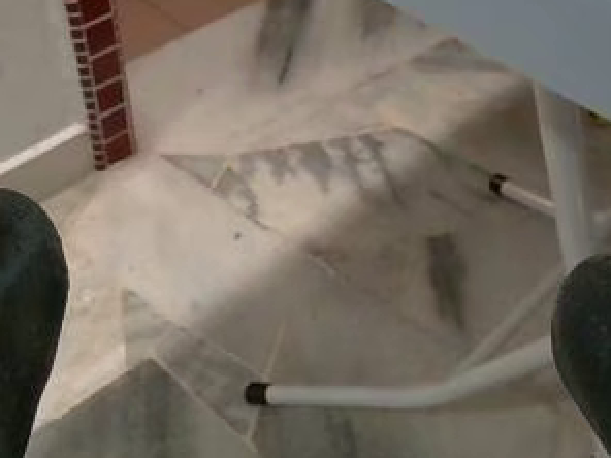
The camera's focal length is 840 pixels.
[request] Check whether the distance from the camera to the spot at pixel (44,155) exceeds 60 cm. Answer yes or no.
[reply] Yes.
